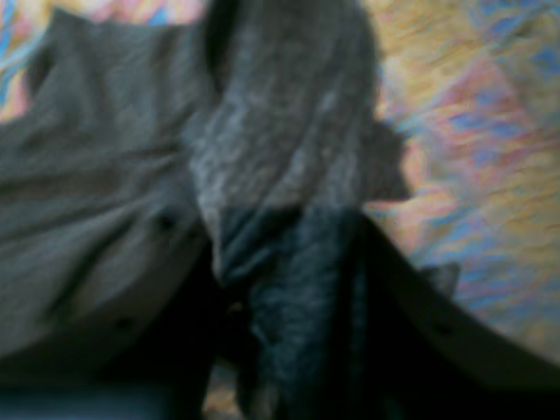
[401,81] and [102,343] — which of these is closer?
[102,343]

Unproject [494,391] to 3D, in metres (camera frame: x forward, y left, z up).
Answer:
(0.042, -0.028, -0.024)

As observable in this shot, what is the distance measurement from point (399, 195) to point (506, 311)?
0.134m

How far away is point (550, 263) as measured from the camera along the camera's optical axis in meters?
0.268

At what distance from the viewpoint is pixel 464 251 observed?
24.7 cm

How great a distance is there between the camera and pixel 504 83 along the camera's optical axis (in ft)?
0.856

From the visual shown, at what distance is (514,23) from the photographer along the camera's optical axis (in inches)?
10.46

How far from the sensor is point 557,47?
27.7cm

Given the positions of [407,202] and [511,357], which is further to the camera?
[407,202]

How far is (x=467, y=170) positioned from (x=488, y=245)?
0.062 m

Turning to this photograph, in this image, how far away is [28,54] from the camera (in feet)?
0.603

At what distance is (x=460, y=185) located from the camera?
248mm

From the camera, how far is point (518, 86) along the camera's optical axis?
0.868 feet

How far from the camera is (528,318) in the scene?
10.30 inches

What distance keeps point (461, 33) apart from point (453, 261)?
18.0 cm

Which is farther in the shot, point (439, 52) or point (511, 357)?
point (439, 52)

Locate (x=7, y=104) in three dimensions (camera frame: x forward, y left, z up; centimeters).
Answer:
(17.2, 14.7, 5.7)

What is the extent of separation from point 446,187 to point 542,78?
0.460 ft

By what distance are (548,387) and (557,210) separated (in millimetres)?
308

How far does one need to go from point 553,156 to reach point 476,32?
0.125 m

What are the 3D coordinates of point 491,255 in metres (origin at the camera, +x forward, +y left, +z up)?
(0.253, -0.169, -0.037)
